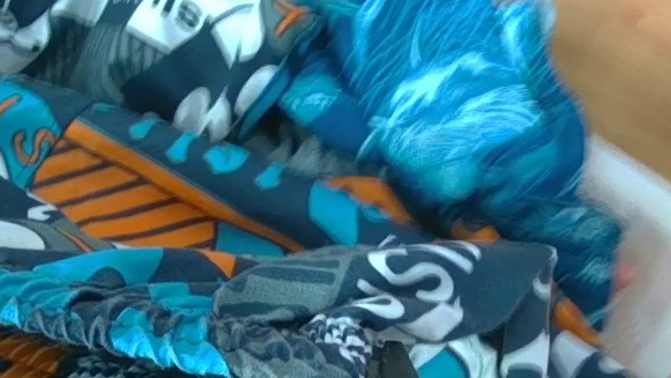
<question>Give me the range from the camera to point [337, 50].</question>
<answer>333 millimetres</answer>
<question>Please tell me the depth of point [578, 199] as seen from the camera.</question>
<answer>302 millimetres</answer>
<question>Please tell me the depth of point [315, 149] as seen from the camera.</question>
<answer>345 millimetres</answer>
